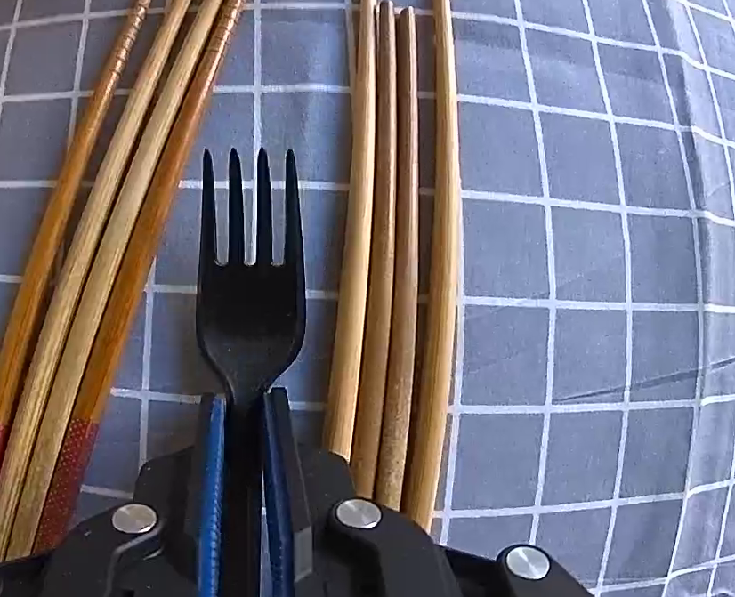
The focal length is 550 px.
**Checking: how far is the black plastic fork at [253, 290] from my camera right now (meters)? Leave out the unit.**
0.129

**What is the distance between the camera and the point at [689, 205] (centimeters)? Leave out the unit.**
15.0

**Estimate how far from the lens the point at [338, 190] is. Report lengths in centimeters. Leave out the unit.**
13.8

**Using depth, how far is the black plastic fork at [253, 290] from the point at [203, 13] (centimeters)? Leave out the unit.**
8.0

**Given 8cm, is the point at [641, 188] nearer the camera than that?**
no

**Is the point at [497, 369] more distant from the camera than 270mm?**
no

